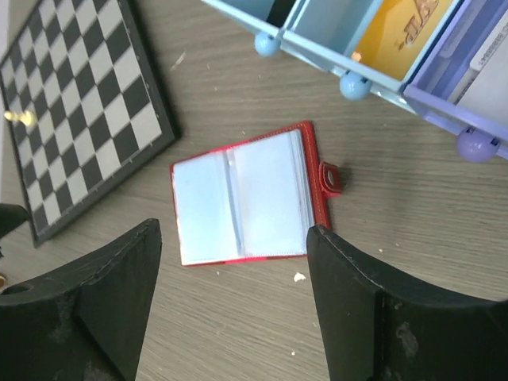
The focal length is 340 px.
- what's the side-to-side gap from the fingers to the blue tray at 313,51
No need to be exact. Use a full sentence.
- To be in line with the blue tray at 313,51, the fingertips should slide 4 centimeters to the right.
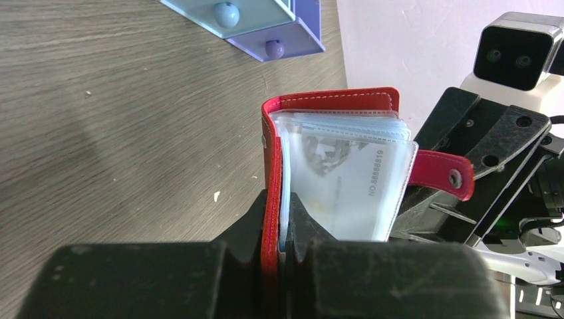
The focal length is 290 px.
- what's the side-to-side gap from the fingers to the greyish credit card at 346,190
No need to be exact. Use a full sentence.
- To be in line with the greyish credit card at 346,190, the fingertips should slide 3 centimeters to the right.
